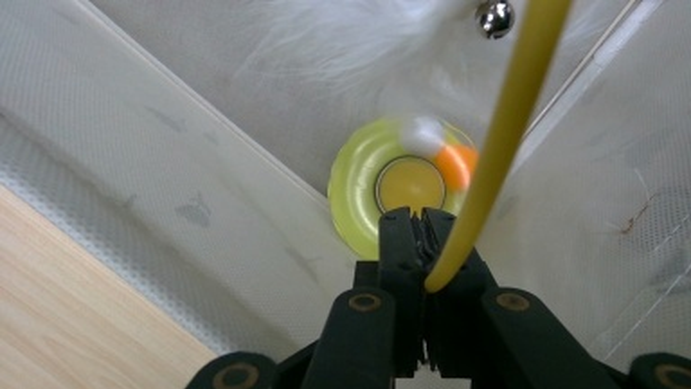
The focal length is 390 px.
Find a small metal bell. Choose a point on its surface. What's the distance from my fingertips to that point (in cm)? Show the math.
Where the fingertips would meet: pixel (411, 238), depth ≈ 11.2 cm
Small metal bell: pixel (492, 24), depth ≈ 23.9 cm
Forward = object depth − fingertip depth = 23.9 − 11.2 = 12.7 cm
Right of the fingertips ≈ 5.9 cm
Down from the fingertips ≈ -12.4 cm
Straight-line distance = √(forward² + right² + down²) = √(12.7² + 5.9² + (-12.4)²) = 18.7 cm
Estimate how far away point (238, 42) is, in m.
0.248
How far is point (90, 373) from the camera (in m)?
0.292
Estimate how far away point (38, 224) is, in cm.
27.7
